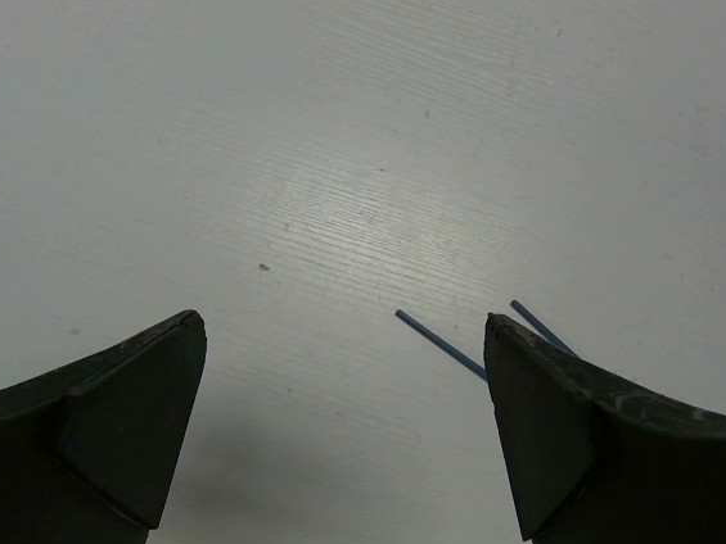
- What distance is there between pixel (366, 479) and pixel (18, 435)? Use millimeters.
- 277 mm
- depth check: pixel (18, 435) beyond pixel (472, 53)?
- no
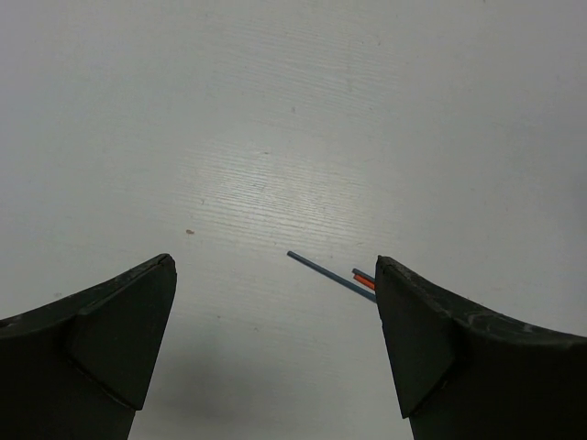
- What distance is there between pixel (265, 88) and pixel (343, 420)? Use millimeters.
- 316 mm
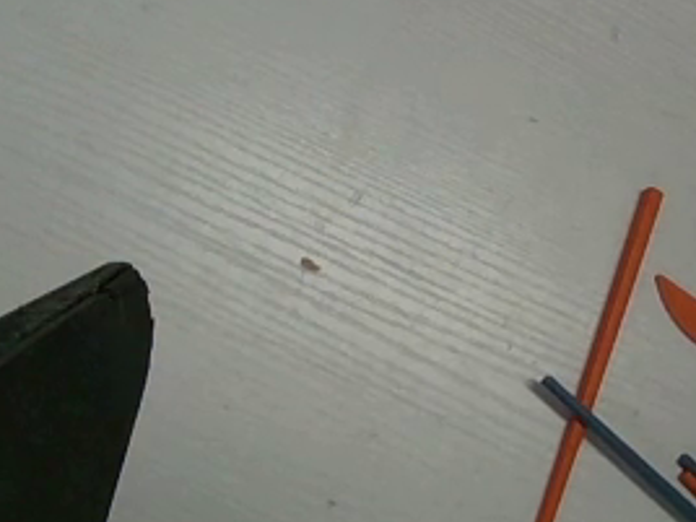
- What distance is there between pixel (692, 3) and pixel (310, 35)? Use millimeters.
- 160 mm
